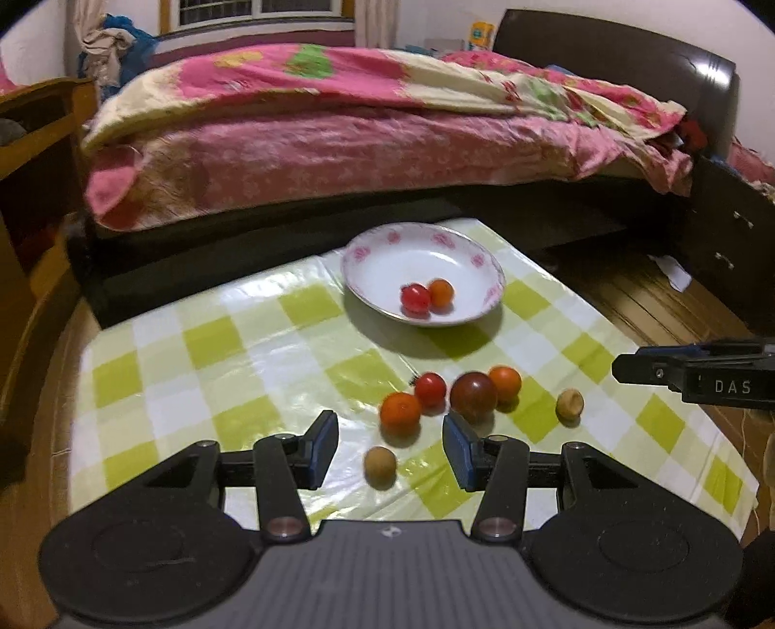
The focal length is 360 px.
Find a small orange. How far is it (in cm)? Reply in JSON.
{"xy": [441, 292], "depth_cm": 38.3}
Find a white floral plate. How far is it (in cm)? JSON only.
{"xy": [465, 252], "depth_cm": 44.6}
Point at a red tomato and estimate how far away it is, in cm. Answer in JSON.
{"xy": [415, 297], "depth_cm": 37.0}
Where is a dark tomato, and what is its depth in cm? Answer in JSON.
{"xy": [473, 395], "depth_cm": 28.4}
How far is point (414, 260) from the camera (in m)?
0.448
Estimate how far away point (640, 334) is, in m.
0.825
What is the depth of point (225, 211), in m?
0.374
